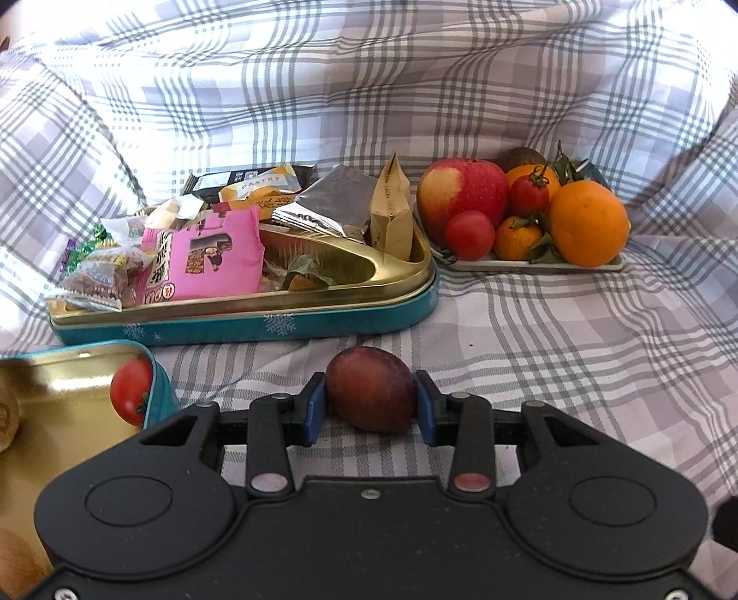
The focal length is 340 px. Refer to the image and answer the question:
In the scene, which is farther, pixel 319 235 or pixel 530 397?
pixel 319 235

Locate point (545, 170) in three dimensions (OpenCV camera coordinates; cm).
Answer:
(14.5, -11.0, 24.9)

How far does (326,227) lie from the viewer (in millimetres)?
215

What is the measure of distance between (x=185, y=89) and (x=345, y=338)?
27.7 centimetres

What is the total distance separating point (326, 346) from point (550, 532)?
0.15 m

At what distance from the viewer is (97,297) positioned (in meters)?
0.15

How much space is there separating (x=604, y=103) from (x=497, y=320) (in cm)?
28.5

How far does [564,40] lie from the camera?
0.23 meters

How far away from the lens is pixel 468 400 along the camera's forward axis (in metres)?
0.10

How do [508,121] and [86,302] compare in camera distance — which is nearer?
[86,302]

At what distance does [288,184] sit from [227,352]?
178 mm

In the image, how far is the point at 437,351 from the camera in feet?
0.60

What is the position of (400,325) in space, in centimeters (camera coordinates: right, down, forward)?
(1.5, 1.3, 18.7)

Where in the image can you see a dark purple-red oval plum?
(371,395)

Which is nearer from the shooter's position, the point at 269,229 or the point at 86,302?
the point at 86,302

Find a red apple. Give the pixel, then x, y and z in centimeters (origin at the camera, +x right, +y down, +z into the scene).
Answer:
(461,196), at (6.3, -7.4, 23.2)

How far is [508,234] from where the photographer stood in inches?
9.49

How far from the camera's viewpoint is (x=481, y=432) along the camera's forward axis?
3.12 inches

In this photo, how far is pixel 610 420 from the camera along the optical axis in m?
0.14
